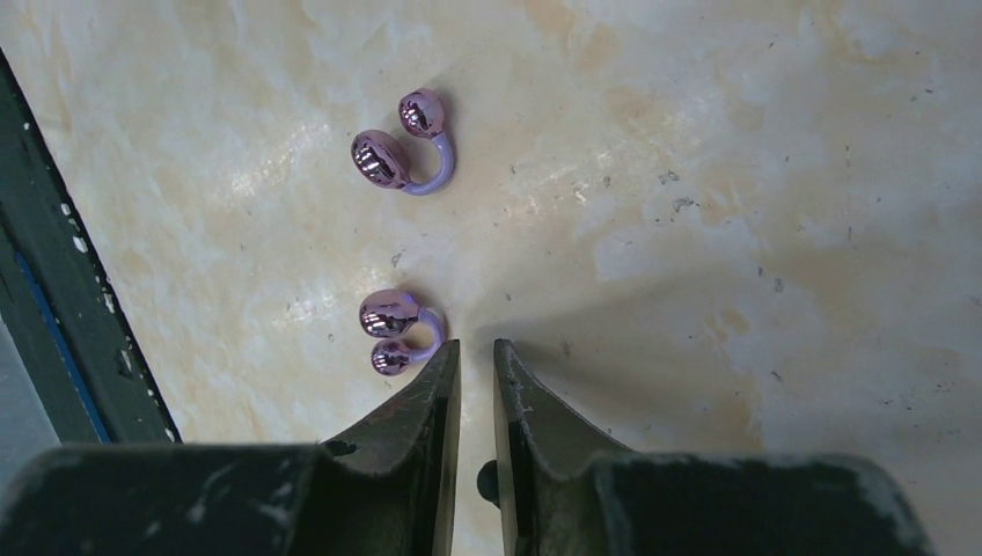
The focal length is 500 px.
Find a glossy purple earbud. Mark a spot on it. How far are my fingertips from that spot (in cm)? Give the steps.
Where the fingertips would meet: pixel (477, 351), depth ~ 14.9 cm
Glossy purple earbud: pixel (390, 312), depth ~ 15.6 cm
Forward = object depth - fingertip depth = 15.6 - 14.9 = 0.7 cm
Right of the fingertips ~ -2.7 cm
Down from the fingertips ~ -1.1 cm
Straight-line distance = sqrt(forward**2 + right**2 + down**2) = sqrt(0.7**2 + (-2.7)**2 + (-1.1)**2) = 3.0 cm
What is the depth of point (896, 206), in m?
0.10
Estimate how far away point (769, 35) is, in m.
0.10
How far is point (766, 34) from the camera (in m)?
0.10
